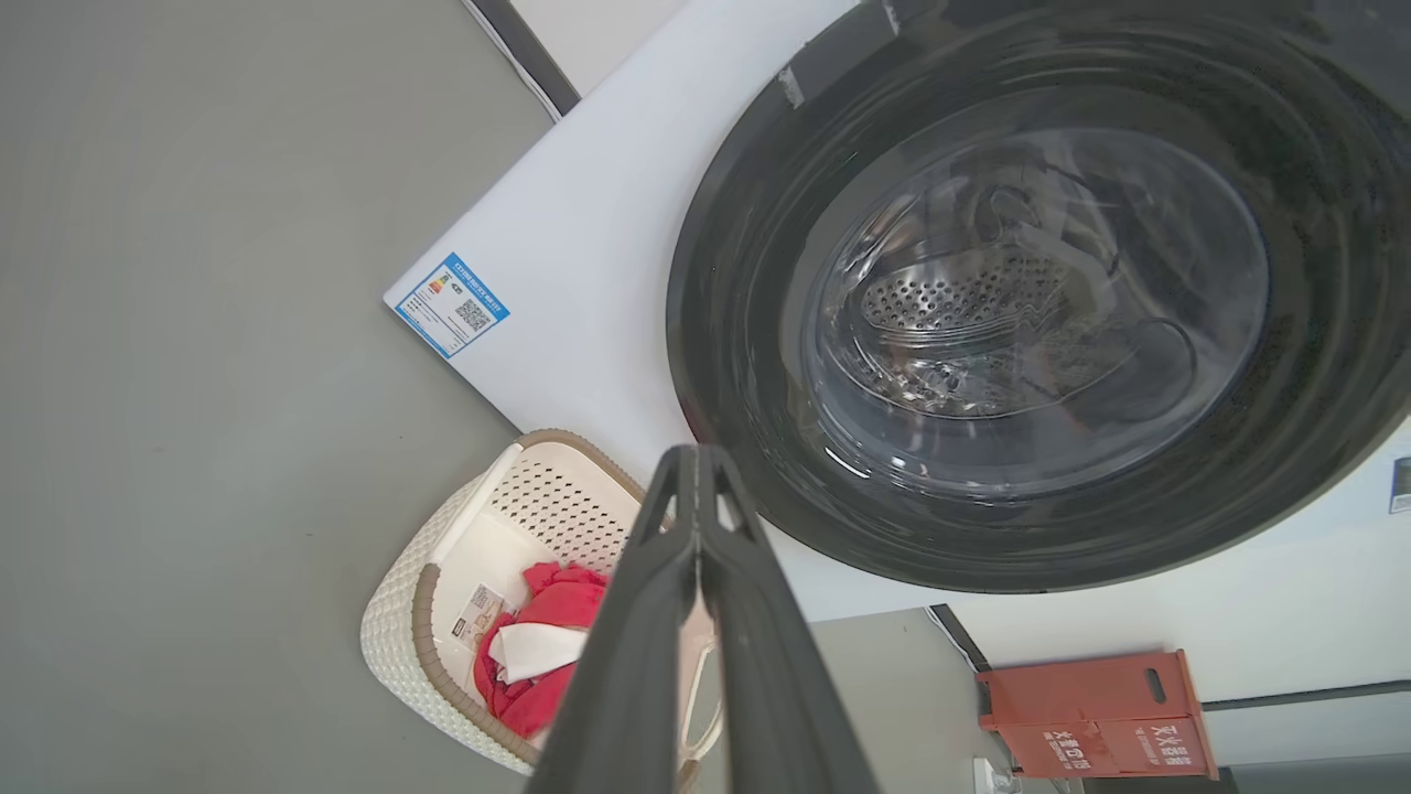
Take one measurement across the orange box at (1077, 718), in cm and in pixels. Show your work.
Physical size ≈ 45.4 cm
Endpoints: (981, 722), (1202, 714)
Apparent size = √((1202 − 981)² + (722 − 714)²) = 221 px
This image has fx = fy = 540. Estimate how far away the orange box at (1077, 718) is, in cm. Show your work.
Distance = focal length × physical size ÷ apparent size = 540 × 45.4 ÷ 221 = 110.9 cm
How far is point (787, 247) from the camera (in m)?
0.364
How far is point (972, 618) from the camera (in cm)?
127.2
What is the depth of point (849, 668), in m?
0.960
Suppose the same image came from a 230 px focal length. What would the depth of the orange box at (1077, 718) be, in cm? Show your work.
Distance = focal length × physical size ÷ apparent size = 230 × 45.4 ÷ 221 = 47.2 cm
